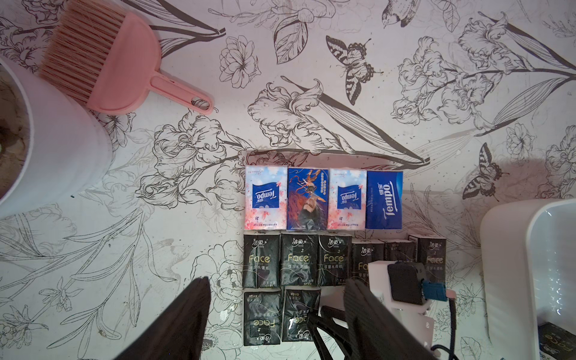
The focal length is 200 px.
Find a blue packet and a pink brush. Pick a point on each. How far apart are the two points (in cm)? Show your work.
Blue packet: at (382, 181), depth ≈ 26.4 cm
Pink brush: at (100, 63), depth ≈ 24.5 cm
Difference across the image ≈ 37.6 cm
Depth difference = 26.4 - 24.5 = 1.9 cm
Total distance = √(difference across the image² + depth difference²) = √(37.6² + 1.9²) = 37.6 cm
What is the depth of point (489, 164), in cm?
31.7
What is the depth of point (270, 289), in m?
0.257
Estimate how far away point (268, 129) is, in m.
0.276
